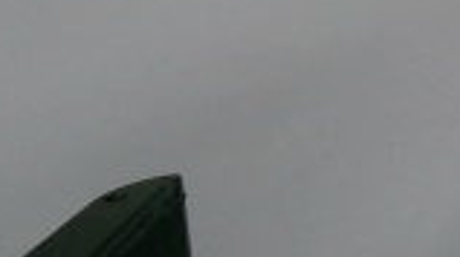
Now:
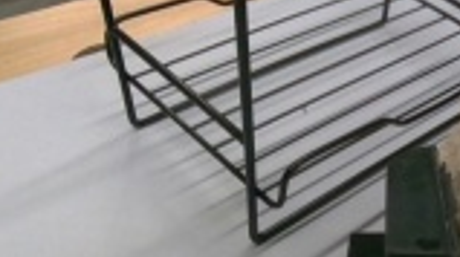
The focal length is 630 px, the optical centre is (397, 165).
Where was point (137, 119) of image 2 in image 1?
out of view
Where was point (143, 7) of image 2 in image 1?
out of view
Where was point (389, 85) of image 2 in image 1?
out of view
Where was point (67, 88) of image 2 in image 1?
out of view
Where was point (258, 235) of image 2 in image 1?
out of view
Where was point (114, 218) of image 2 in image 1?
out of view
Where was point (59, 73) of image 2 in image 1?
out of view
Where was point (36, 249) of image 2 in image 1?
out of view
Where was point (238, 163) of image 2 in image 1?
out of view
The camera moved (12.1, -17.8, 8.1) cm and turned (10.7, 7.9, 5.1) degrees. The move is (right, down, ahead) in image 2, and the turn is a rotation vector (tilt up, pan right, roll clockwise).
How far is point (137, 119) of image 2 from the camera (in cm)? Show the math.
Same point in image 1: out of view, so can't triangulate
Depth ~ 33.6 cm
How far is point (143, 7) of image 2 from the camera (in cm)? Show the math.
Same point in image 1: out of view, so can't triangulate
Depth ~ 46.1 cm
